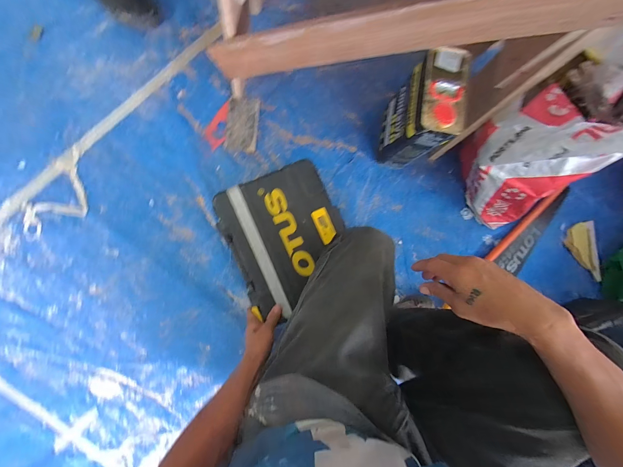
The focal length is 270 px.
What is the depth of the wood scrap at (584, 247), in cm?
81.4
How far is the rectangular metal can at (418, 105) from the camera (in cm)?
63.5
